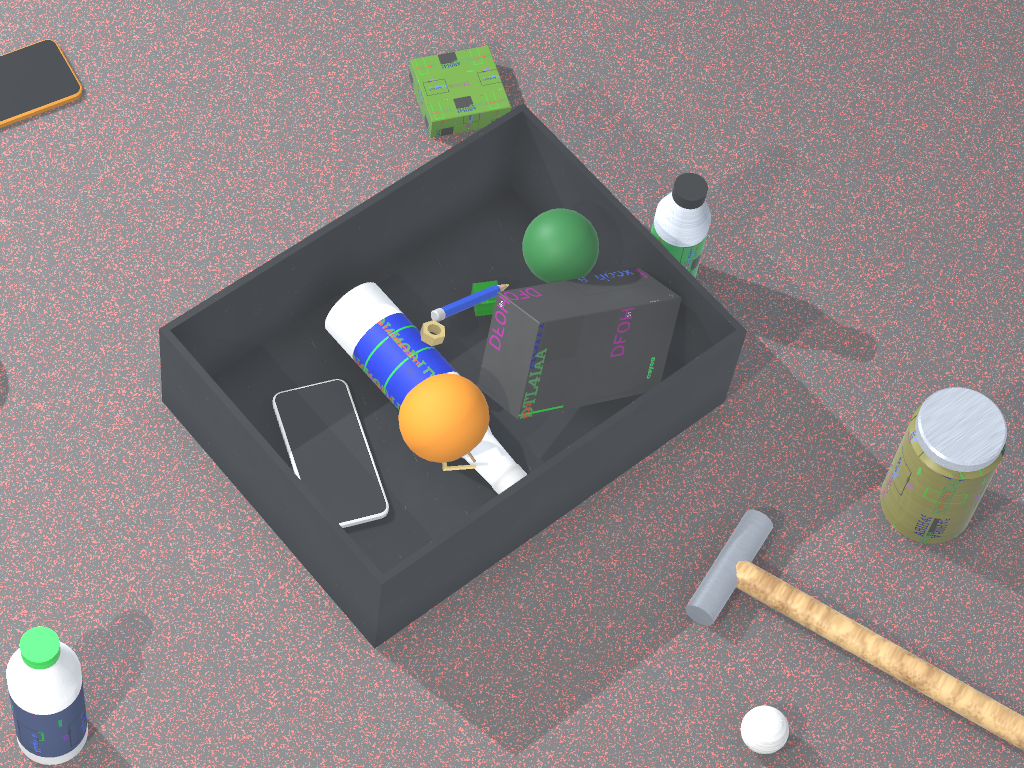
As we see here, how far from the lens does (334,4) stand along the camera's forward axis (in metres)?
2.549

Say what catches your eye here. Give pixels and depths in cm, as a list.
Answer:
- jar (943,465): 219.2 cm
- pencil (467,302): 232.9 cm

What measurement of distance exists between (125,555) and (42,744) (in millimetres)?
202

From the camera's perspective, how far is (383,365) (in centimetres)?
228.4

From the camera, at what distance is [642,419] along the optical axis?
2.239 metres

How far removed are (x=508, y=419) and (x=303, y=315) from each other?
0.208 meters

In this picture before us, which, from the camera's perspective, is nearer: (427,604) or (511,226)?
(427,604)

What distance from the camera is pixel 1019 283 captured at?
2.455 metres

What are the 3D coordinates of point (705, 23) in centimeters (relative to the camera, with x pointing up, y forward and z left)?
(35.3, 258.0, -19.0)

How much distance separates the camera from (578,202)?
2362 millimetres

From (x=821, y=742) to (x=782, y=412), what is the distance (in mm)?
319

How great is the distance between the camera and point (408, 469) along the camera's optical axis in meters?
2.290

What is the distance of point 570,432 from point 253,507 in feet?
0.945

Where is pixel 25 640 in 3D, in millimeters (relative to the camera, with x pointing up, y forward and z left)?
(-195, 1996, 369)

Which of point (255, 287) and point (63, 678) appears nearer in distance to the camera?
point (63, 678)

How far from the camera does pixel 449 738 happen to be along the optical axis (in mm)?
2167

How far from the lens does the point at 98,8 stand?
8.269 feet

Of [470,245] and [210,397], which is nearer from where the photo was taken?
[210,397]
